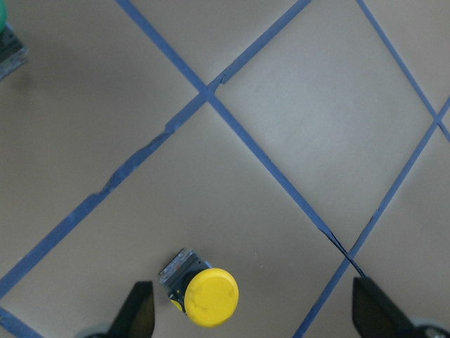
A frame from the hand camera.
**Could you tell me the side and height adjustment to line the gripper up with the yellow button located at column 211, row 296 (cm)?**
left by 2, down by 3

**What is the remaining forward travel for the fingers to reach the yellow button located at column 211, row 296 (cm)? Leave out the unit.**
6

